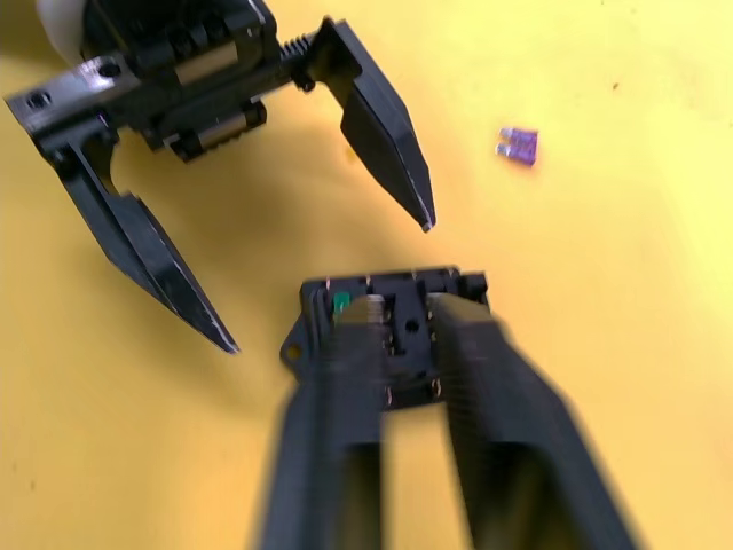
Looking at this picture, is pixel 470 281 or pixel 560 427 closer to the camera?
pixel 560 427

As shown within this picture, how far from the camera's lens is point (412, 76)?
21.0 cm

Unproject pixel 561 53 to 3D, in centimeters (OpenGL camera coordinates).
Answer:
(10.2, 11.4, -23.4)

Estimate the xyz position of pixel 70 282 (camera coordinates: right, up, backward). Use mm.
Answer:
(-100, -4, -149)

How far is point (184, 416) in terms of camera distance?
145 millimetres

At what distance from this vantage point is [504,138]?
0.21m

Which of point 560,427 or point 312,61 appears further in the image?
point 312,61

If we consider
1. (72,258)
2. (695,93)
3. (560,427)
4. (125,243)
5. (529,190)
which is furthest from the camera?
(695,93)

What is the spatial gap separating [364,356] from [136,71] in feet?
0.35

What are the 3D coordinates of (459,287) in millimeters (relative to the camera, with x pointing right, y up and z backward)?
(33, -6, -161)

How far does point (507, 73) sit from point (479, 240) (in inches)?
3.70

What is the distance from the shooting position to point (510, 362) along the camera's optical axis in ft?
0.24

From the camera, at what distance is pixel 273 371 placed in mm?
156

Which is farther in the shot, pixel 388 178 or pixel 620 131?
pixel 620 131

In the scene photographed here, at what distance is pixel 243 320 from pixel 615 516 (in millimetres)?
129

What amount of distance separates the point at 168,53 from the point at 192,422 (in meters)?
0.11

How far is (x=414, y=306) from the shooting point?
15.3cm

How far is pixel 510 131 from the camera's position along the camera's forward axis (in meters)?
0.21

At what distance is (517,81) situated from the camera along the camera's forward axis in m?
0.22

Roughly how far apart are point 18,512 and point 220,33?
0.15 m

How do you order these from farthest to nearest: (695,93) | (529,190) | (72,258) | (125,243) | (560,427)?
(695,93), (529,190), (72,258), (125,243), (560,427)

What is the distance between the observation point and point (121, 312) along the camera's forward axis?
150mm

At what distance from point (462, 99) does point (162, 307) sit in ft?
0.52
